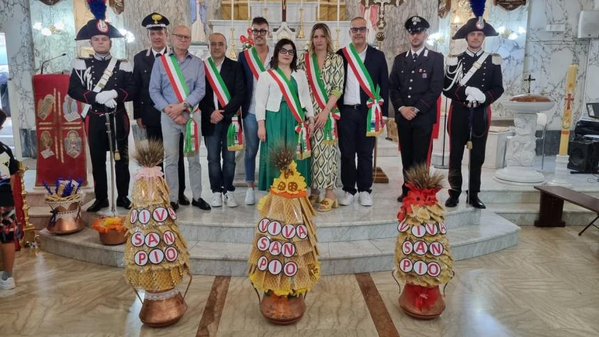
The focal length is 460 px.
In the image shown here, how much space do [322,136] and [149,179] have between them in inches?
68.3

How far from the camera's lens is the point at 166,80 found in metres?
3.79

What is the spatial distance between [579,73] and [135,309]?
25.8 feet

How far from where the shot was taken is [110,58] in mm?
3975

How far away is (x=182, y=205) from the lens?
4.28 m

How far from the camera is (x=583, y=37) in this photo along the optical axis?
7465 millimetres

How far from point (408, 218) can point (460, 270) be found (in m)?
1.20

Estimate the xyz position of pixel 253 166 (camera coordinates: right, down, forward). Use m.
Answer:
(-0.42, -0.02, 4.23)

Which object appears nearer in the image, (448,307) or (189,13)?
(448,307)

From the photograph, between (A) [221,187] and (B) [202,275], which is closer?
(B) [202,275]

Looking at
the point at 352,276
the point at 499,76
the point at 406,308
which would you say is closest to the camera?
the point at 406,308

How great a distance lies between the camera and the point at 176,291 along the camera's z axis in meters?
2.82

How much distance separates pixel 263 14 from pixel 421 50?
4.58 m

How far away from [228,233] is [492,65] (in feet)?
9.05

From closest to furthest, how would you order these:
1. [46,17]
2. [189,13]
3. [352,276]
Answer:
1. [352,276]
2. [46,17]
3. [189,13]

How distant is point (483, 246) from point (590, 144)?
11.2 feet

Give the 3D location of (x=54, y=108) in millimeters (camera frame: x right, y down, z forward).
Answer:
(-2488, -612, 4699)

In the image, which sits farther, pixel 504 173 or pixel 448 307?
pixel 504 173

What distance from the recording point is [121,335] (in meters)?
2.73

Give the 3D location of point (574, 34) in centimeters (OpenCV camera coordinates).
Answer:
(455, -222, 765)

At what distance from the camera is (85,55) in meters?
7.30

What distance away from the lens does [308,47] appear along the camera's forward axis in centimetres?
399

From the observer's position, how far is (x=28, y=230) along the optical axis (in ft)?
13.4
